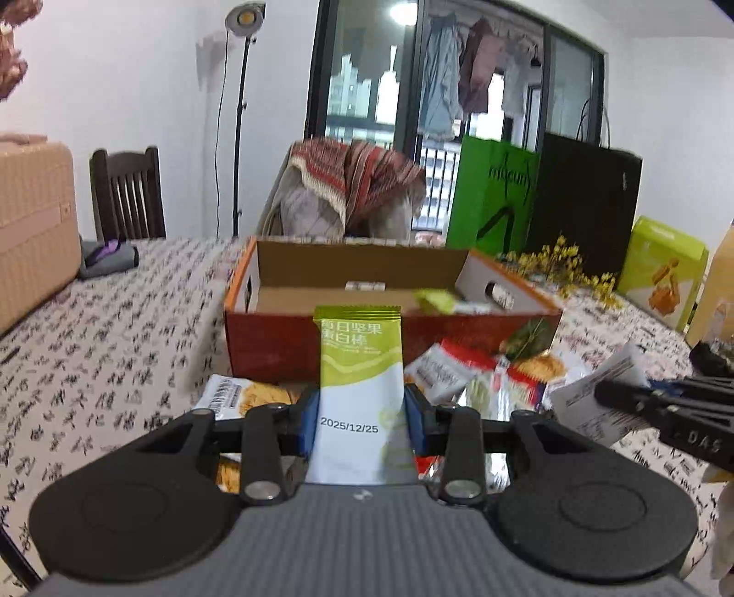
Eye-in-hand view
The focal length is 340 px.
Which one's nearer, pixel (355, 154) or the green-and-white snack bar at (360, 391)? That would be the green-and-white snack bar at (360, 391).
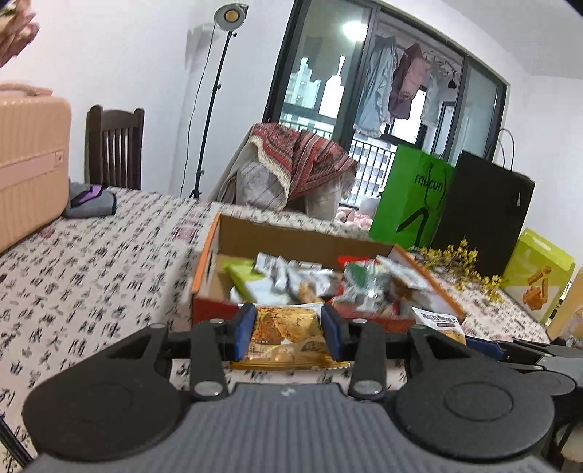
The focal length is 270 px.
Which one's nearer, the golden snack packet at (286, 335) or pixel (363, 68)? That would be the golden snack packet at (286, 335).
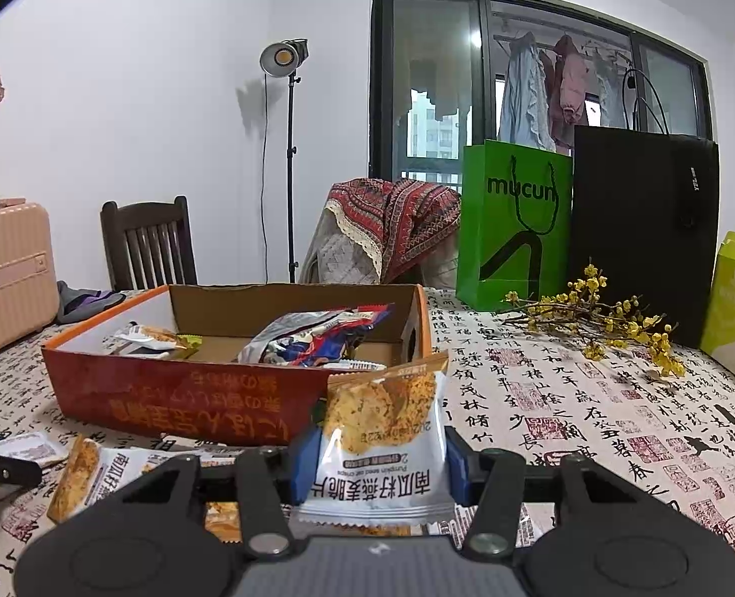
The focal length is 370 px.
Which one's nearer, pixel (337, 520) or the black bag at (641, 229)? That would be pixel (337, 520).
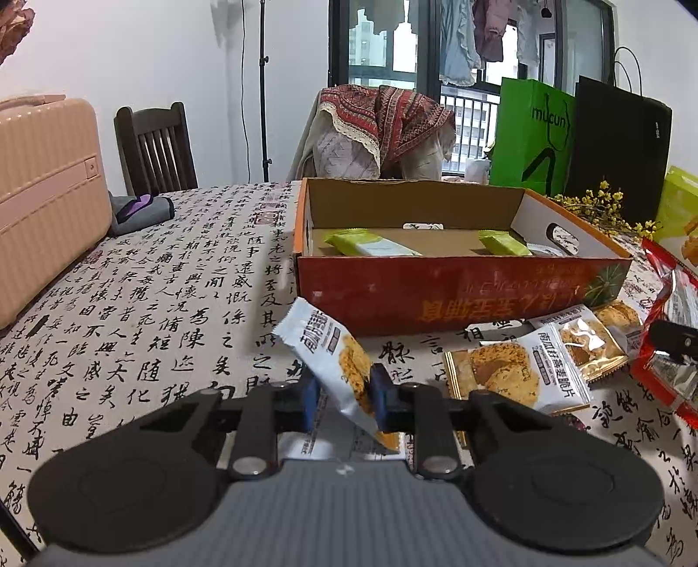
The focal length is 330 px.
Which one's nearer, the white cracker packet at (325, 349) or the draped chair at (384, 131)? That would be the white cracker packet.
